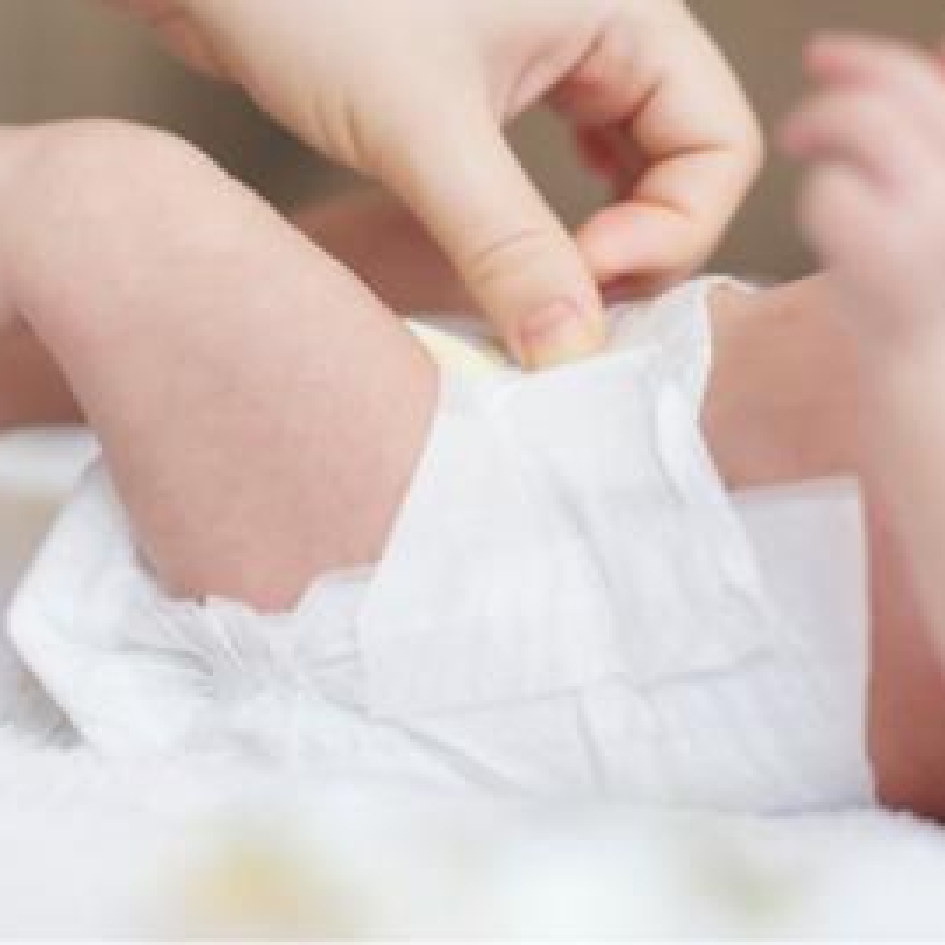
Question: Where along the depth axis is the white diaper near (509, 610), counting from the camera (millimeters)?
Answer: approx. 876 millimeters

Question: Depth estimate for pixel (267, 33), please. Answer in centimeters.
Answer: approx. 94.8 centimeters

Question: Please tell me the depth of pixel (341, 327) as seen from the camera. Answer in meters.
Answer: approx. 0.881 meters

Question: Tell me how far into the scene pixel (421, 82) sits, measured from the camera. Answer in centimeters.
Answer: approx. 93.2 centimeters

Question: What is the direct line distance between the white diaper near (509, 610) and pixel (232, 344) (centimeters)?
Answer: approx. 8.3 centimeters

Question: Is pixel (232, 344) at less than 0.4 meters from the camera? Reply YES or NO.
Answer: NO

